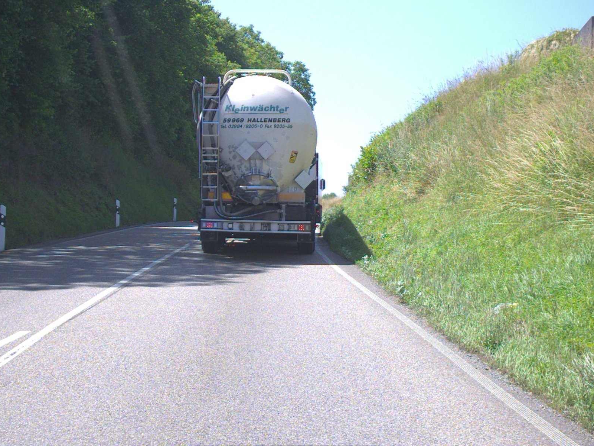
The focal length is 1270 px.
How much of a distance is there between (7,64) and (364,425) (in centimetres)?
2979

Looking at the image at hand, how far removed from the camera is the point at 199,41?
5348cm

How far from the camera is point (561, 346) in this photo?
11817 millimetres

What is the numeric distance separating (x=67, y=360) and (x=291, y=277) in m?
10.7

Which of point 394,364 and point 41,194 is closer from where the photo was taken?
point 394,364

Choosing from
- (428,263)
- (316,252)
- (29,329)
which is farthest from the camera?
(316,252)

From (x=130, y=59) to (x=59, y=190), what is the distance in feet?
32.8

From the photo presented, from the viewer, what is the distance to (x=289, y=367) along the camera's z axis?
449 inches

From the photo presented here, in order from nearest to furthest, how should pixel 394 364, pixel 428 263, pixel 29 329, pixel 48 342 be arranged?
pixel 394 364 → pixel 48 342 → pixel 29 329 → pixel 428 263

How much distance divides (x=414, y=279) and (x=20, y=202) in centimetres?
1716

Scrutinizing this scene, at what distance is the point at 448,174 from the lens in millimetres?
29915

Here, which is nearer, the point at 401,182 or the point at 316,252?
the point at 316,252

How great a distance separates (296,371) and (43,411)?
9.25ft

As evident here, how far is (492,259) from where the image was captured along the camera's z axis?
62.1ft

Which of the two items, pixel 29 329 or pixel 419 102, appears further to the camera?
pixel 419 102

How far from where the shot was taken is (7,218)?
30928 millimetres

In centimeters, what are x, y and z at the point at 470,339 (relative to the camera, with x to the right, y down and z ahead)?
(176, 117, 1289)

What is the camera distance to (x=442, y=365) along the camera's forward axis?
1181 centimetres

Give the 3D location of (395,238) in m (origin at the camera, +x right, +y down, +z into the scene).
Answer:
(2.11, 0.34, 27.30)

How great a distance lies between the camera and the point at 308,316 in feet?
52.3

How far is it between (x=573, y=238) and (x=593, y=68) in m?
11.9

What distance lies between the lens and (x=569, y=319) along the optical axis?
12.8 meters

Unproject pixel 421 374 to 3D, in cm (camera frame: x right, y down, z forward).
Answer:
(110, 132, 1125)
